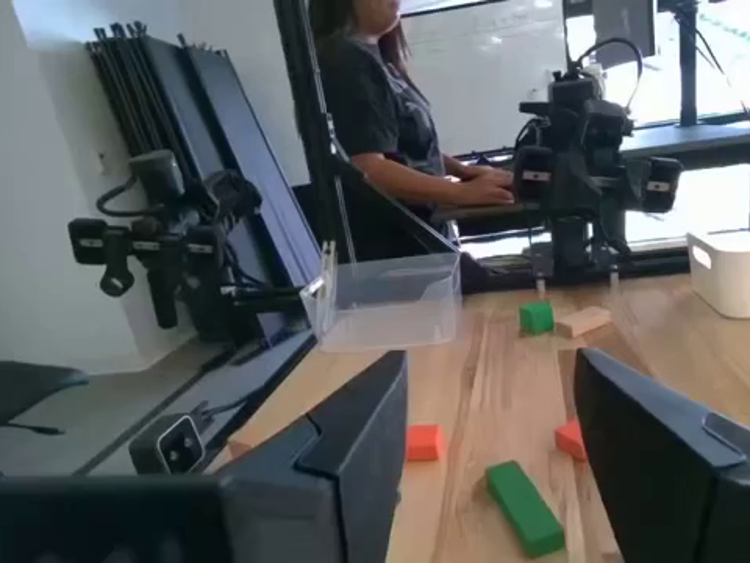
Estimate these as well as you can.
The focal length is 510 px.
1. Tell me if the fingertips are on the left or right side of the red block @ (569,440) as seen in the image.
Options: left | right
left
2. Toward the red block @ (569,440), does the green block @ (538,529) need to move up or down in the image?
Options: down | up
up
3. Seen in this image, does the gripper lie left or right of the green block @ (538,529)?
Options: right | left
left
